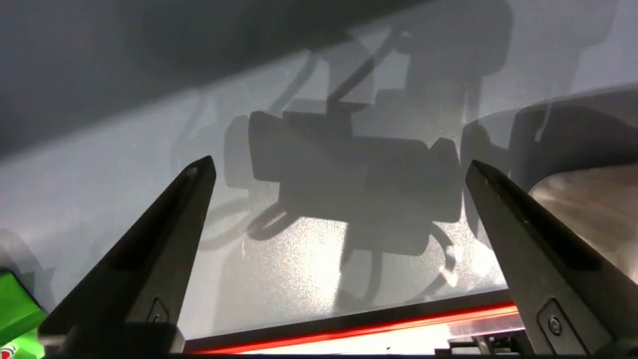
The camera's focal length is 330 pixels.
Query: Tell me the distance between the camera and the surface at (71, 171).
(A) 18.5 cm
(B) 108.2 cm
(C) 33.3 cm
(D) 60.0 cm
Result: (A)
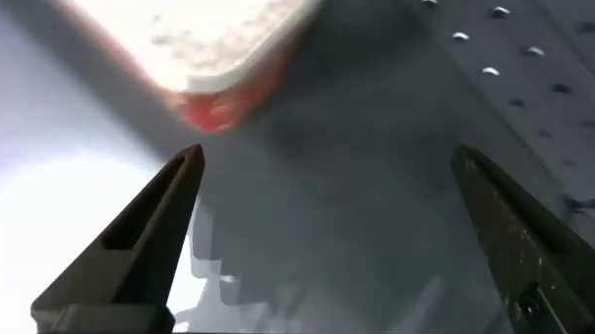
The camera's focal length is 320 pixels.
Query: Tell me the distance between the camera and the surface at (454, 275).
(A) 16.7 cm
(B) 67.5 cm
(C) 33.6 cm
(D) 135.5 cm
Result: (A)
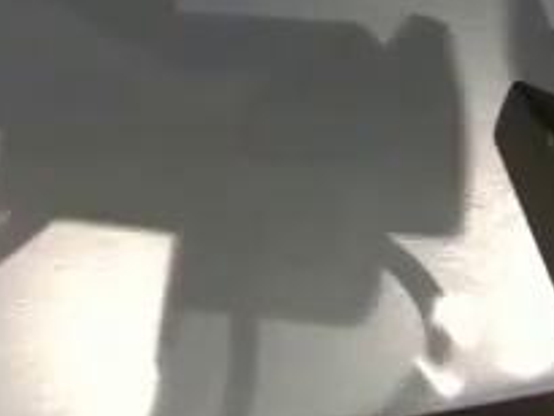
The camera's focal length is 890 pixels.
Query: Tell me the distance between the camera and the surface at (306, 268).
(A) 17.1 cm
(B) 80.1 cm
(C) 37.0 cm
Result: (A)
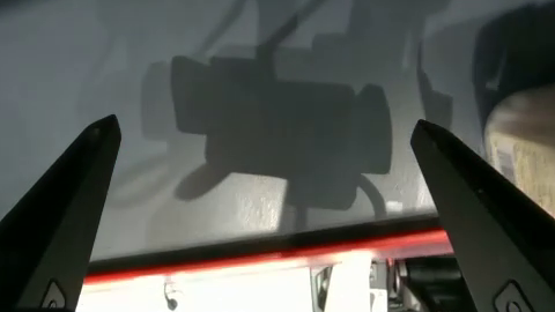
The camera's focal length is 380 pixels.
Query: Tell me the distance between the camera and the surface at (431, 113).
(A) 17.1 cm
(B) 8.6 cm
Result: (A)
